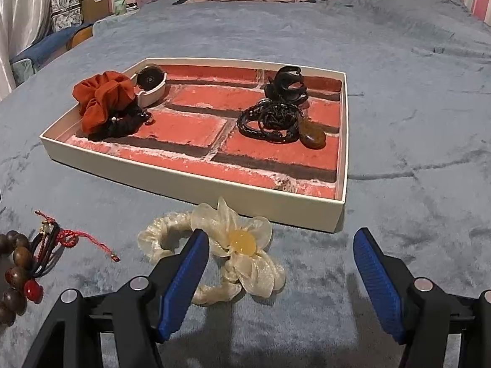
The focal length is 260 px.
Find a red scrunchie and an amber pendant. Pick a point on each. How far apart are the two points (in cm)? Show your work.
Red scrunchie: at (107, 92), depth ≈ 23.3 cm
Amber pendant: at (312, 136), depth ≈ 25.4 cm
Offset in the image plane ≈ 22.9 cm
Depth offset = 25.4 - 23.3 = 2.1 cm
Straight-line distance = √(offset in the image plane² + depth offset²) = √(22.9² + 2.1²) = 23.0 cm
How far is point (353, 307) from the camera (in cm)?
14.3
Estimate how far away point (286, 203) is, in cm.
17.1
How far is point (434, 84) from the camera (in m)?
0.424
